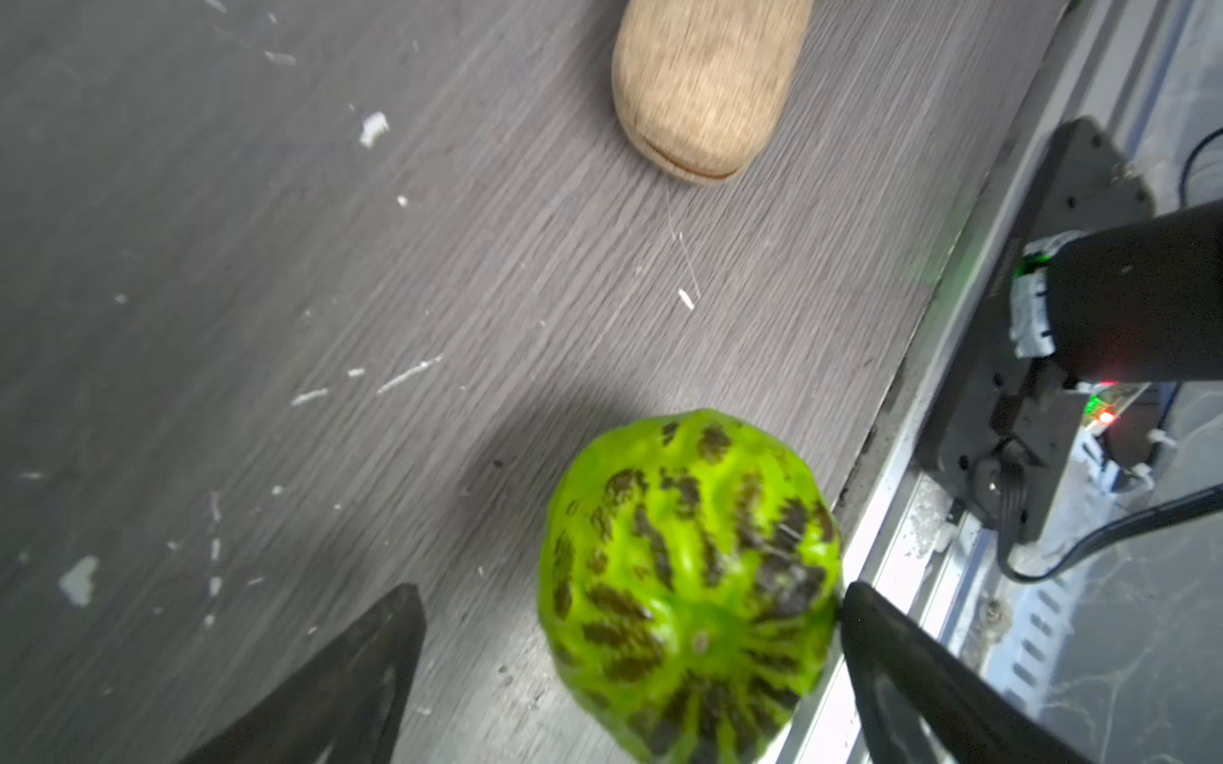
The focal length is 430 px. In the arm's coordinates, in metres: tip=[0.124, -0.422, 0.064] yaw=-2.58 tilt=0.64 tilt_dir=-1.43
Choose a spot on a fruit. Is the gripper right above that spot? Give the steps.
Fruit: pixel (690, 561)
Going straight down, the gripper lands at: (622, 609)
Offset right in the image ≈ 0.005 m
Offset up in the image ≈ 0.016 m
Image right, in the arm's axes = (cos(yaw), sin(yaw)) = (cos(-2.58), sin(-2.58)) = (-0.846, -0.533)
Image up, in the arm's axes = (-sin(yaw), cos(yaw)) = (0.533, -0.846)
Move = offset right * image right + offset up * image up = 0.005 * (-0.846, -0.533) + 0.016 * (0.533, -0.846) = (0.004, -0.016) m
New position = tip + move = (0.124, -0.422) + (0.004, -0.016) = (0.128, -0.438) m
Distance to move = sqrt(0.004^2 + (-0.016)^2) = 0.016 m
Lined up (within 0.02 m)? 0.016 < 0.02, so yes
